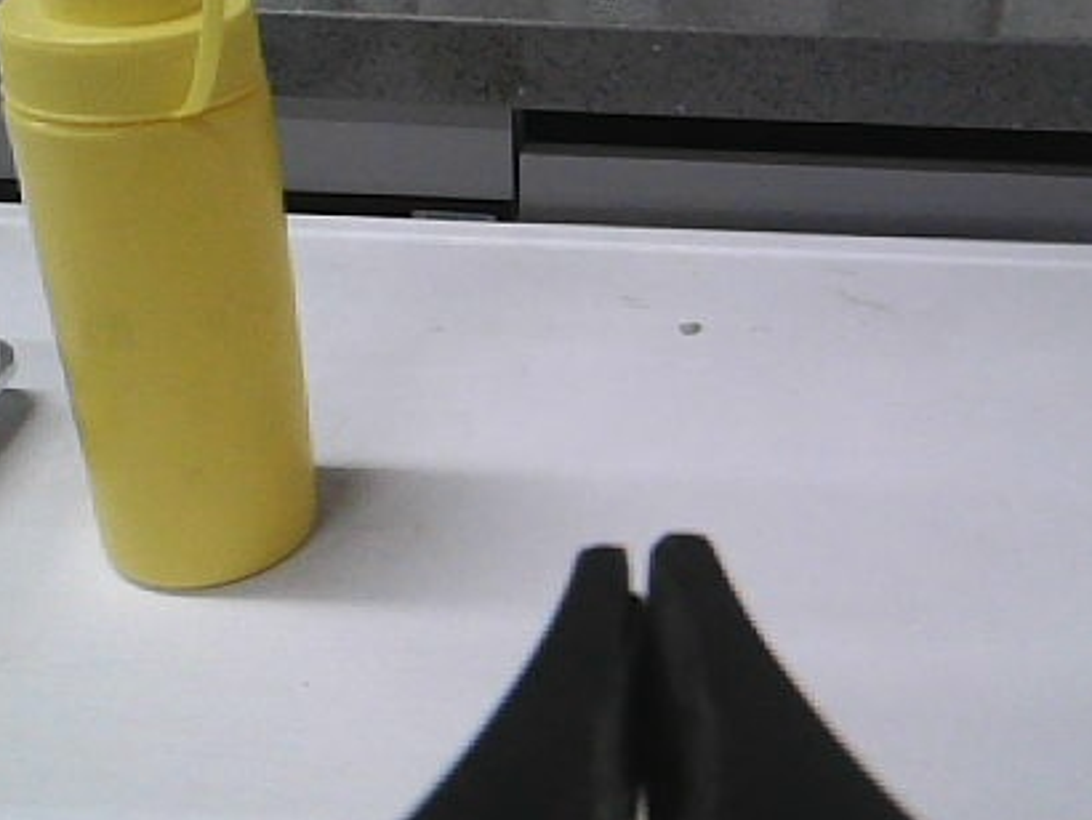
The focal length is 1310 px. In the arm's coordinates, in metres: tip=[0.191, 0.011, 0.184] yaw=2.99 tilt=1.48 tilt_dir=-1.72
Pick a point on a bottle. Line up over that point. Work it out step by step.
Bottle: at (131, 67)
Spot straight below the gripper: below the image
Gap right in the image: about -0.122 m
Gap up in the image: about 0.202 m
Image right, in the arm's axes = (cos(yaw), sin(yaw)) = (cos(2.99), sin(2.99)) = (-0.989, 0.151)
Image up, in the arm's axes = (-sin(yaw), cos(yaw)) = (-0.151, -0.989)
Move = gap right * image right + gap up * image up = -0.122 * (-0.989, 0.151) + 0.202 * (-0.151, -0.989) = (0.090, -0.218) m
Goal = tip + move = (0.191, 0.011) + (0.090, -0.218) = (0.281, -0.207) m
Distance to move = sqrt(0.090^2 + (-0.218)^2) = 0.236 m
Already lined up (within 0.02 m)? 0.236 >= 0.02, so no
